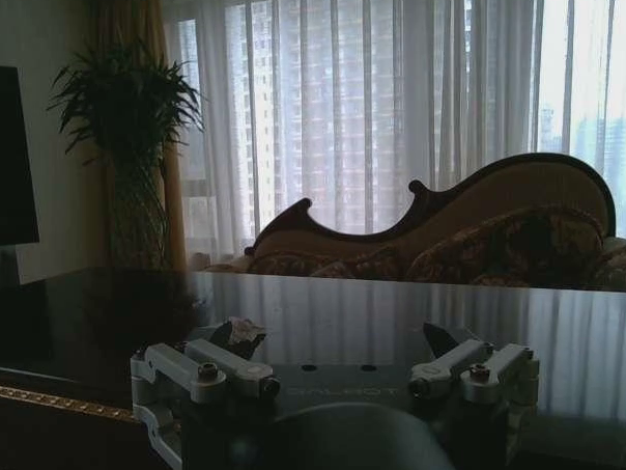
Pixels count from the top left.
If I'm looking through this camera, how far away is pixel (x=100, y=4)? 2.72 m.
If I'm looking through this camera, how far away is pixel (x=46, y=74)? 2.49 m.
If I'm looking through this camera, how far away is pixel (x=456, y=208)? 1.82 m.
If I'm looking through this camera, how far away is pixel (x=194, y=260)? 2.96 m.
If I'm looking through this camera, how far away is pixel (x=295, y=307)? 0.60 m.
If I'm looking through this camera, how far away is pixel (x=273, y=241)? 2.07 m.
